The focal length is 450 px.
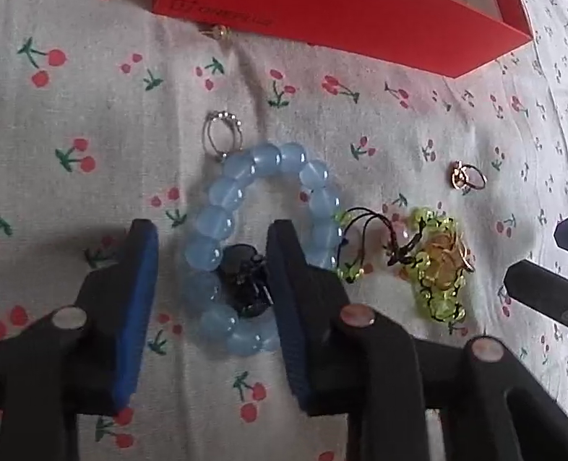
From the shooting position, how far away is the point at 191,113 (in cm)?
14.3

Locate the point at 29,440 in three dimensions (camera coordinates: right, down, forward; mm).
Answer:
(-34, 33, 53)

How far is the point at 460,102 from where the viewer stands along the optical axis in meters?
0.227

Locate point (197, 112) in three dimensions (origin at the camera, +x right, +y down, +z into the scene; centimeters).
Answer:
(-2.9, -4.0, 14.4)

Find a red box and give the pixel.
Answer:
(337, 15)

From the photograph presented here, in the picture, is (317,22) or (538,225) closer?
(317,22)

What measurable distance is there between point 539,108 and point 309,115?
0.210m

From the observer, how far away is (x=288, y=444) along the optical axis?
0.481ft

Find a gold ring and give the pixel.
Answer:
(467, 175)

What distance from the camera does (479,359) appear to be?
0.077 metres

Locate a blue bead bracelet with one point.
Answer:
[228, 186]

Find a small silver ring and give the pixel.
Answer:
(220, 131)

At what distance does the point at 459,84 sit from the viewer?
234 millimetres

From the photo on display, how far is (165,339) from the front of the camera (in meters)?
0.131

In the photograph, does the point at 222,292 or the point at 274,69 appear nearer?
the point at 222,292

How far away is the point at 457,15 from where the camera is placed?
0.161 m

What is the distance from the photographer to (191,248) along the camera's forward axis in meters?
0.137

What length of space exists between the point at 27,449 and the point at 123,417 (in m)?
0.074

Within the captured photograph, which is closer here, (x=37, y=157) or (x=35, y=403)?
(x=35, y=403)

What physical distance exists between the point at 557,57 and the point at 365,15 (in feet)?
0.906

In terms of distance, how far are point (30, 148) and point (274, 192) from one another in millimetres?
83
